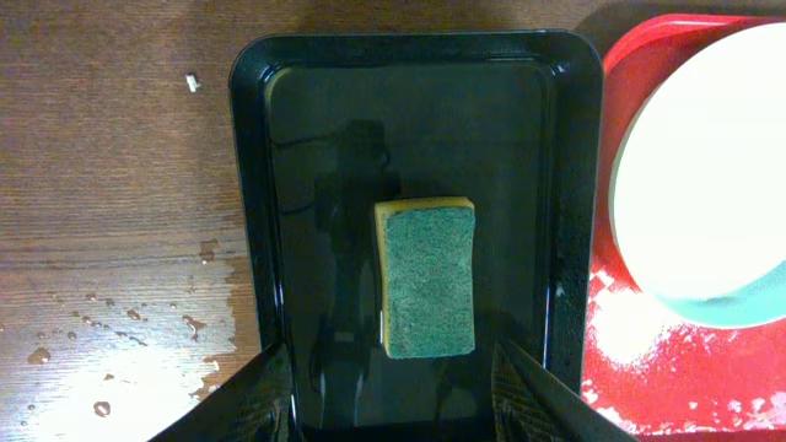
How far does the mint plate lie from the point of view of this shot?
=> Approximately 10.3 in.
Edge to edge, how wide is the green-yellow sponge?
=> Approximately 2.1 in.
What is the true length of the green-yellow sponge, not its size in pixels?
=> Approximately 3.8 in.
